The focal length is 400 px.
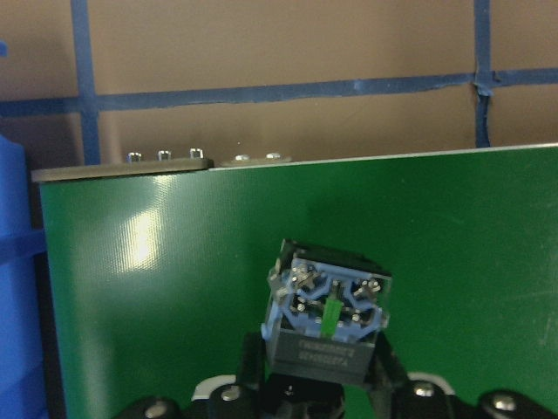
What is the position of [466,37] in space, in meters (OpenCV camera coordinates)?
(0.115, -0.108, 0.250)

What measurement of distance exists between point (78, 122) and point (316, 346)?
0.682 feet

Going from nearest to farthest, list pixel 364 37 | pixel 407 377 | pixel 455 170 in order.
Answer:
pixel 407 377 → pixel 455 170 → pixel 364 37

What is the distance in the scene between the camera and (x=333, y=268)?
126mm

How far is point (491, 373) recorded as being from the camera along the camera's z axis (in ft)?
0.630

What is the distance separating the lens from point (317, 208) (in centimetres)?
18.6

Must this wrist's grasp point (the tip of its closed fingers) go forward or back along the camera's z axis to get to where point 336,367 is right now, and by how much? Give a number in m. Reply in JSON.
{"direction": "back", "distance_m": 0.033}

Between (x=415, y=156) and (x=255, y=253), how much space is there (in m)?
0.086

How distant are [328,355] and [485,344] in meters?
0.104

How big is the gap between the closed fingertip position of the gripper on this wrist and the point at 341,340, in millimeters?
41

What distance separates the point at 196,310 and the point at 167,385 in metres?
0.038

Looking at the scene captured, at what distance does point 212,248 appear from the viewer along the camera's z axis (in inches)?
7.33

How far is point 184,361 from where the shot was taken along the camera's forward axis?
188mm

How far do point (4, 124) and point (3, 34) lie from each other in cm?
5.4

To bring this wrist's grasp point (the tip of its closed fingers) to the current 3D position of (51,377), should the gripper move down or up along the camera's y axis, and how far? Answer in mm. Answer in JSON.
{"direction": "down", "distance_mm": 48}

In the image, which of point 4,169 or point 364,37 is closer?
point 4,169

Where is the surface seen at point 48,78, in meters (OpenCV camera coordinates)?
(-0.142, -0.081, 0.246)

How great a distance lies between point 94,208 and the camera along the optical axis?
18.4 cm

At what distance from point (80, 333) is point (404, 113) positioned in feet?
0.713

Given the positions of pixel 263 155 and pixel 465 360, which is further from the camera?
pixel 263 155

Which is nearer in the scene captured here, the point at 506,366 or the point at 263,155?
the point at 506,366

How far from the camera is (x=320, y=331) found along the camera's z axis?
0.123 metres

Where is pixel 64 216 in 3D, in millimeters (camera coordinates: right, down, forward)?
(-98, 2, 184)

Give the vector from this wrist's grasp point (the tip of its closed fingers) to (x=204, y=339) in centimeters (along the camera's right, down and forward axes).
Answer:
(-4.8, 0.2, 2.8)

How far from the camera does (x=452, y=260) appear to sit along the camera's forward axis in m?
0.190

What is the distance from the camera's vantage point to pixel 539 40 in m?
0.251

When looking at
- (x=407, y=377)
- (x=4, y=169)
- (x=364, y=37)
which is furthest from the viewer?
(x=364, y=37)
